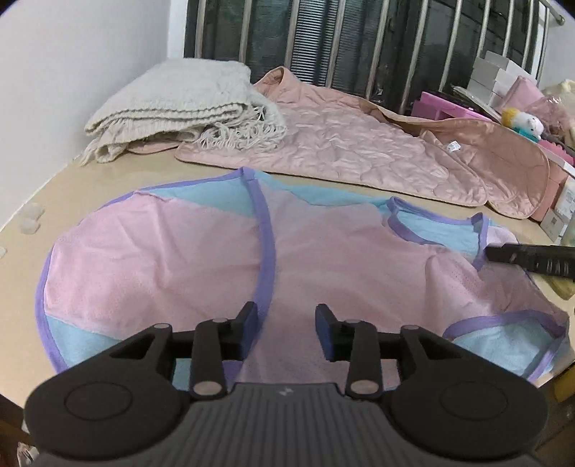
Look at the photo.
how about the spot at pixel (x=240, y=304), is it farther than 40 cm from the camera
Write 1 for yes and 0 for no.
0

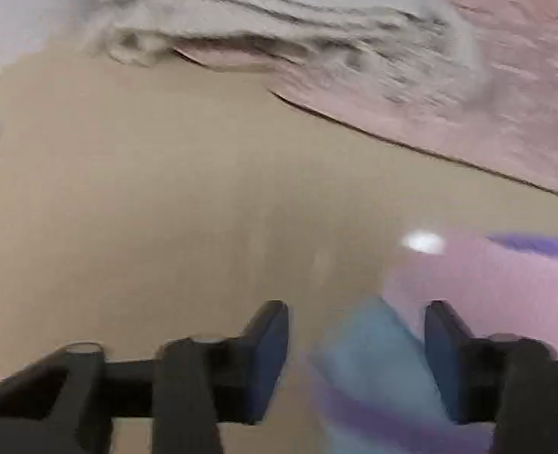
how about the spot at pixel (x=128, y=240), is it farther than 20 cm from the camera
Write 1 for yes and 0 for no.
1

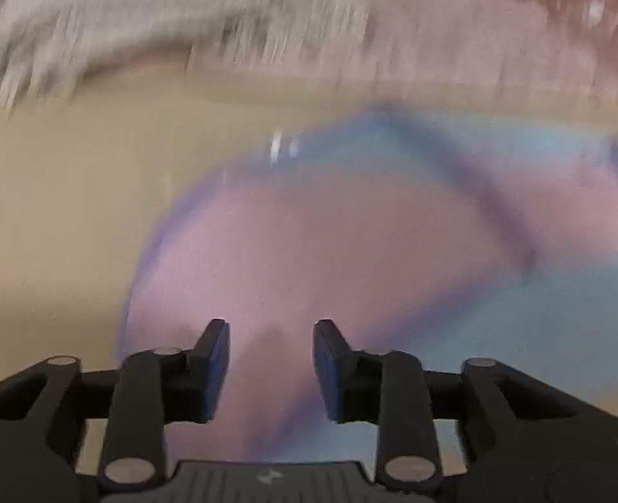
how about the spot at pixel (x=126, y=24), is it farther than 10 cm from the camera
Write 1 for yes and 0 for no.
1

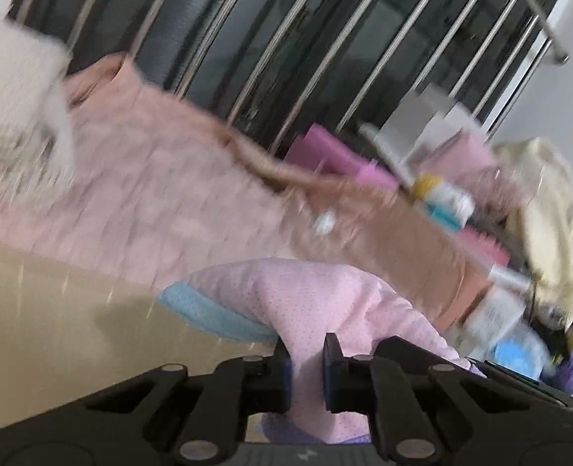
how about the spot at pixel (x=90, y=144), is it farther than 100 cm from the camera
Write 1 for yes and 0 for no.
0

